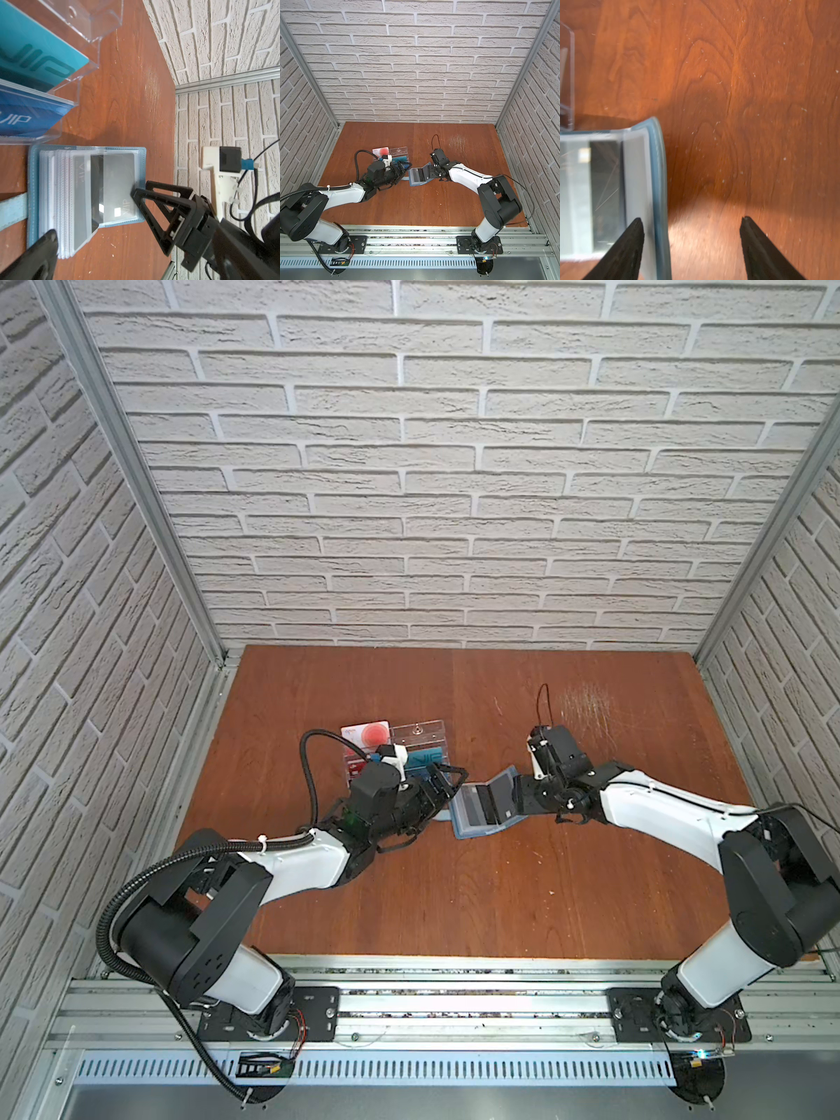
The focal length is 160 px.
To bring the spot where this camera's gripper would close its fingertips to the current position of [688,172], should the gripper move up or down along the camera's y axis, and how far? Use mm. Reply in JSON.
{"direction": "up", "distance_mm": 20}

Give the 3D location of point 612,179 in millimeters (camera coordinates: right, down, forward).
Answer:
(-72, 31, 127)

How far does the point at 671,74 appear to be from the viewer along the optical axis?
15.1cm

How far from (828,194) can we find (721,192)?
0.088 m

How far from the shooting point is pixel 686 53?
15.1cm

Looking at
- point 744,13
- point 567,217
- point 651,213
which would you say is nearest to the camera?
point 651,213

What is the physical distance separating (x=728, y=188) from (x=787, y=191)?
0.162 ft

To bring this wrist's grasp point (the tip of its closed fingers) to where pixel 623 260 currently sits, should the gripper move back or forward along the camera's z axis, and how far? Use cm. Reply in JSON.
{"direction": "back", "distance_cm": 3.1}

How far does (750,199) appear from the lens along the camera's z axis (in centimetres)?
14.2

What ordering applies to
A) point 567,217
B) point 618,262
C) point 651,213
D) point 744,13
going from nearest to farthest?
point 618,262, point 651,213, point 567,217, point 744,13

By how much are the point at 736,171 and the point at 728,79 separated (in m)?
0.079

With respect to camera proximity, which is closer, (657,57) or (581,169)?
(581,169)

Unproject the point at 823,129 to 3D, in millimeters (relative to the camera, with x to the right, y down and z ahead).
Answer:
(105, -9, 139)

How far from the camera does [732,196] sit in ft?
0.469

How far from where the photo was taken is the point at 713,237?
0.143 m

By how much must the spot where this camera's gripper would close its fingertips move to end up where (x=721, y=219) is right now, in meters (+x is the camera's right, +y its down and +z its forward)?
(0.025, 0.018, 0.048)

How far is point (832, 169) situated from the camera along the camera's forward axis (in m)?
0.137

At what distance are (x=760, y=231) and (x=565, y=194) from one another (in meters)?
0.144

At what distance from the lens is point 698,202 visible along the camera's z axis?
0.145 m

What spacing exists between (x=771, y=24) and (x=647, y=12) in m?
0.122

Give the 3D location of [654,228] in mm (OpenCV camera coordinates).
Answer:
(-25, 45, 85)

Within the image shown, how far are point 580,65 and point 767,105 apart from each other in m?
0.193

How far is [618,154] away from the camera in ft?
0.422

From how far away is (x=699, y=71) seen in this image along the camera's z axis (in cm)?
14.9

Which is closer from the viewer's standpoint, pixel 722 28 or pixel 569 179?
pixel 569 179

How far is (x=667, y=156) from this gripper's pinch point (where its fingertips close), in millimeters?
69
